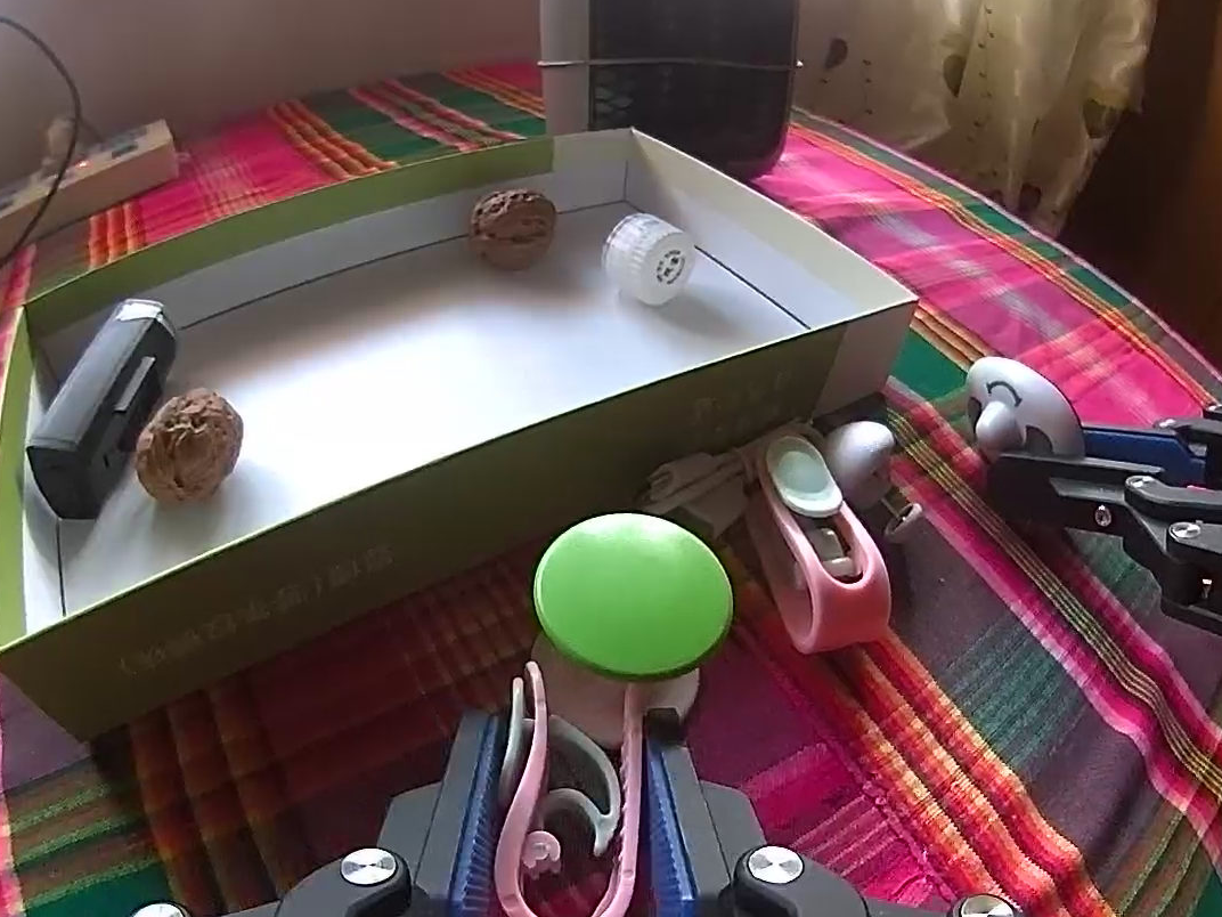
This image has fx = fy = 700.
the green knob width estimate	3.3 cm
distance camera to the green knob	11.5 cm
